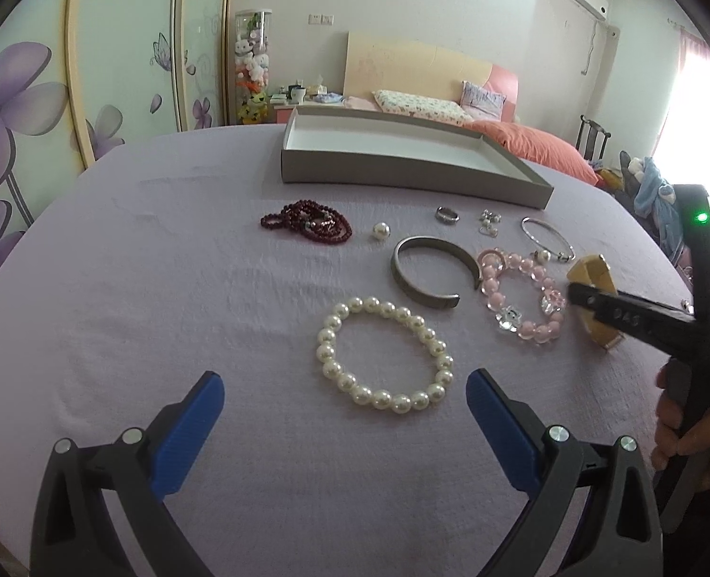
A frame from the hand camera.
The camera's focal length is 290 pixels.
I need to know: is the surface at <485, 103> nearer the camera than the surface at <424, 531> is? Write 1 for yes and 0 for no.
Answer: 0
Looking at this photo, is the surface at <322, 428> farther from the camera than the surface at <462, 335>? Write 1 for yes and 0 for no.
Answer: 0
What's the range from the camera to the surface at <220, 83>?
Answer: 153.6 cm
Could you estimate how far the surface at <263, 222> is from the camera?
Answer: 21.2 cm
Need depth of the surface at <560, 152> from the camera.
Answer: 110.0 cm
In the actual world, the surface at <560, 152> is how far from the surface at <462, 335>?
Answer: 154.3 cm
